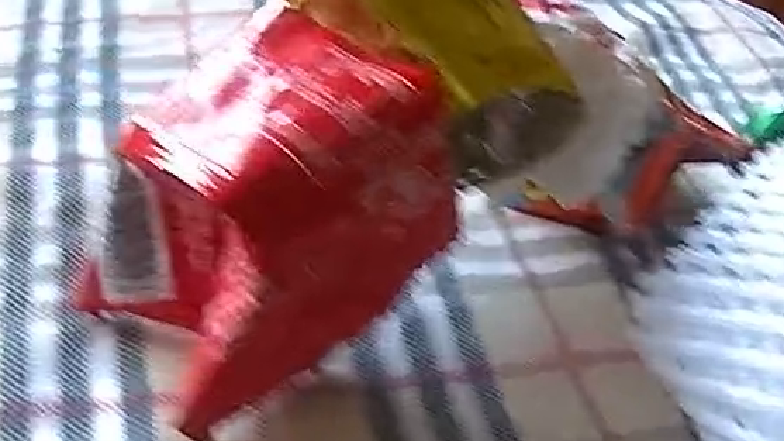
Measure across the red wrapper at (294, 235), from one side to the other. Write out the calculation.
Actual size ≈ 5.9 cm
Opposite edges: (170, 89), (369, 323)
Apparent size = sqrt((369 - 170)^2 + (323 - 89)^2) = 307 px
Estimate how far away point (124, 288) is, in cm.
17.2
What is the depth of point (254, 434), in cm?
17.5
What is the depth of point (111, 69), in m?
0.244
